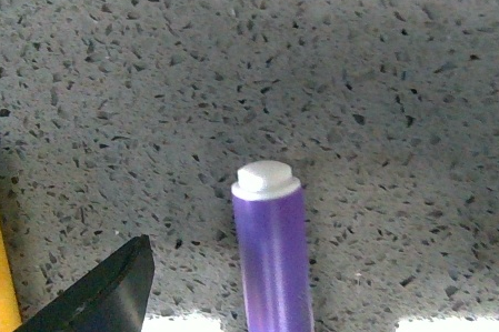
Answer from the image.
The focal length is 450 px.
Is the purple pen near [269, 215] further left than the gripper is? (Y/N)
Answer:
Y.
